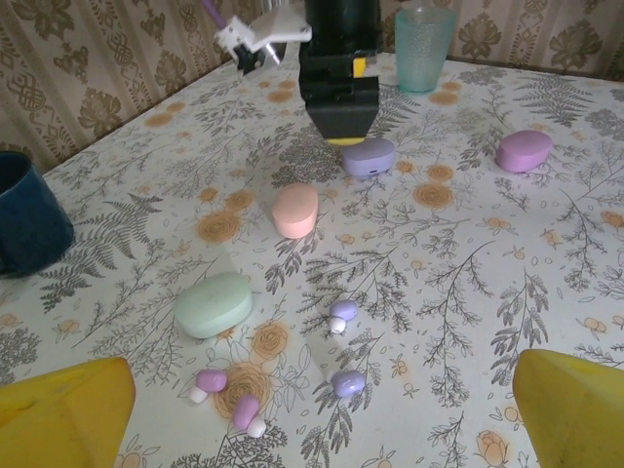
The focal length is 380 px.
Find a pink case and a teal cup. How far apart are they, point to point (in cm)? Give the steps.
Pink case: pixel (295, 207), depth ≈ 35.5 cm
Teal cup: pixel (425, 28), depth ≈ 47.8 cm
Difference across the image ≈ 28.4 cm
Depth difference = 47.8 − 35.5 = 12.3 cm
Total distance = √(difference across the image² + depth difference²) = √(28.4² + 12.3²) = 30.9 cm
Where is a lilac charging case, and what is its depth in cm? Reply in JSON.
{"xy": [523, 150], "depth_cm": 39.3}
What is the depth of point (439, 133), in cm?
47.2
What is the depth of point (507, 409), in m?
0.24
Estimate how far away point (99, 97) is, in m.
0.53
